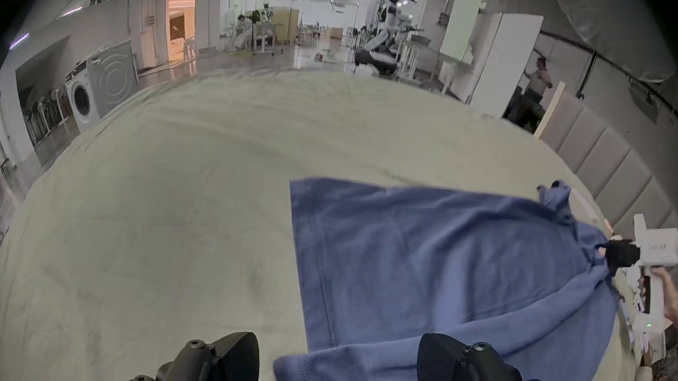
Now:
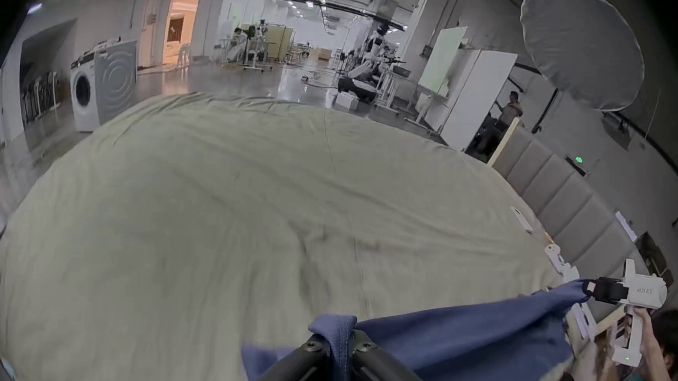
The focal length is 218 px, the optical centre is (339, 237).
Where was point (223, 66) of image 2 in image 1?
[231, 54]
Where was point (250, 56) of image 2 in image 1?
[259, 41]
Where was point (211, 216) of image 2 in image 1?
[160, 248]
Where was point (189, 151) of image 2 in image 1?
[158, 141]
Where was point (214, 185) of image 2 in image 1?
[175, 187]
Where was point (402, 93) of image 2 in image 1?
[423, 64]
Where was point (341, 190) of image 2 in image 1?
[389, 173]
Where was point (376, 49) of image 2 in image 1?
[391, 19]
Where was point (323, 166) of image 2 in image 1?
[355, 137]
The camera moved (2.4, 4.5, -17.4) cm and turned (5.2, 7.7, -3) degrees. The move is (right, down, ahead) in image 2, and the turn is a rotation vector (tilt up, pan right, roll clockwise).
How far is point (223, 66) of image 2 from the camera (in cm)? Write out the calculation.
In image 1: (231, 54)
Lens distortion: too large to triangulate
Estimated depth ≈ 369.2 cm
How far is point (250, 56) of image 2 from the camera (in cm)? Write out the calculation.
In image 1: (259, 41)
Lens distortion: too large to triangulate
Estimated depth ≈ 416.5 cm
